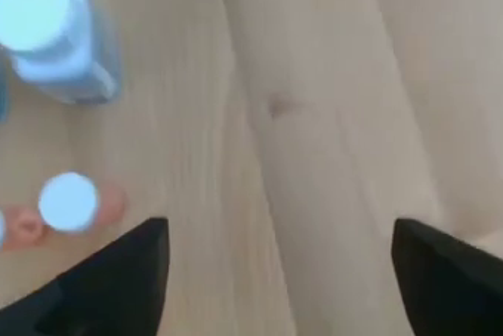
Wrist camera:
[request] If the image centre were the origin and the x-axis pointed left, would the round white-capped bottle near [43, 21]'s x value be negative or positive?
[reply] positive
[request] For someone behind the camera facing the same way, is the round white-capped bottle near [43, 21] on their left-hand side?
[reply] yes
